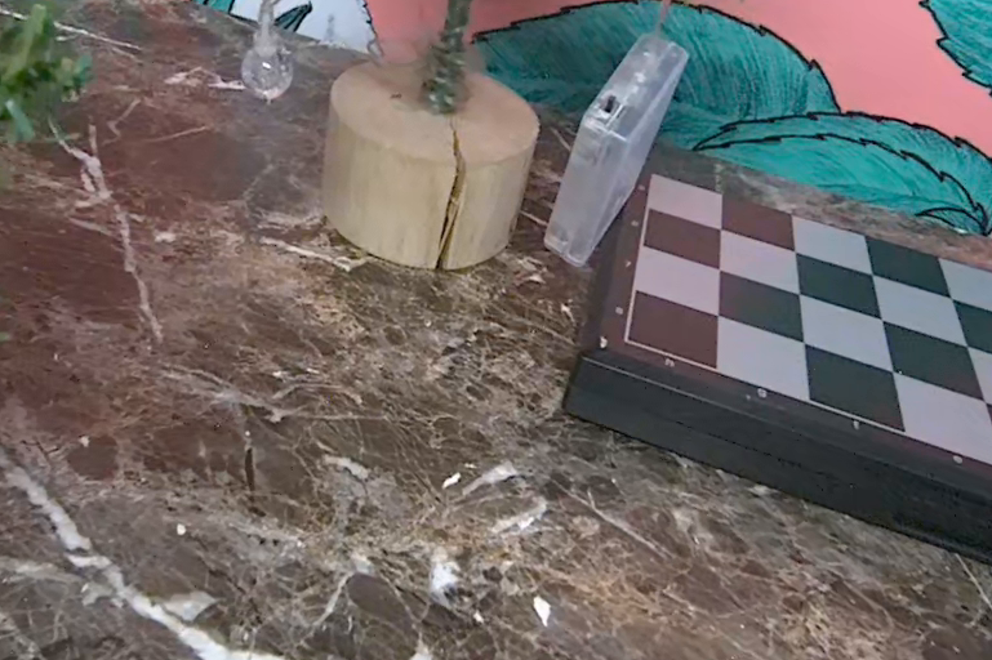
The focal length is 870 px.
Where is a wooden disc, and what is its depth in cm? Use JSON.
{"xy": [423, 173], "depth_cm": 35.5}
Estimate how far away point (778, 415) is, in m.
0.29
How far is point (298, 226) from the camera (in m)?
0.39
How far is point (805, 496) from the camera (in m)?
0.30
